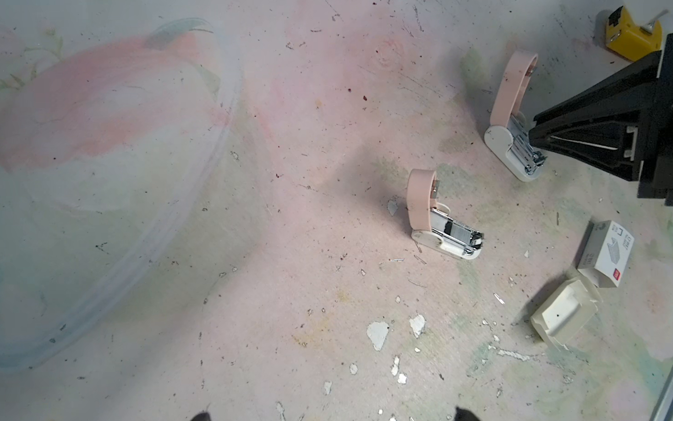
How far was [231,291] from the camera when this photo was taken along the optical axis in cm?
22.2

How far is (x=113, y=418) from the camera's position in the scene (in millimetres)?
184

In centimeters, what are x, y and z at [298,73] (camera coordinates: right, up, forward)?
(-3.4, 11.0, 28.4)

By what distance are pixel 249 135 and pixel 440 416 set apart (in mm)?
263

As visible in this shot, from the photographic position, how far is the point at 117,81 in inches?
9.55

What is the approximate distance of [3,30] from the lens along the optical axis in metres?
0.233

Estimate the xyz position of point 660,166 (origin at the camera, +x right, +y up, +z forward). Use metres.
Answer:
(0.212, 0.026, 0.211)

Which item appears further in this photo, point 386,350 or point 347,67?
point 347,67

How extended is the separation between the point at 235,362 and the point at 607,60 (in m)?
0.500

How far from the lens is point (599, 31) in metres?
0.396

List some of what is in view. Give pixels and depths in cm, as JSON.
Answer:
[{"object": "stapler", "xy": [510, 89], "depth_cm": 26.4}, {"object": "tray", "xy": [564, 316], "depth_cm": 27.7}]

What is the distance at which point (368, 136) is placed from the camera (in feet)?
0.934

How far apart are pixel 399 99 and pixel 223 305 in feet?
0.755

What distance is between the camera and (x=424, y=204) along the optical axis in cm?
21.8

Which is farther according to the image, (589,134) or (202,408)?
(589,134)

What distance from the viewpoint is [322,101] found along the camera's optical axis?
11.11 inches

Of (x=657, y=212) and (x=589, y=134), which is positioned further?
(x=657, y=212)

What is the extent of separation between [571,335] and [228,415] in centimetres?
29.7
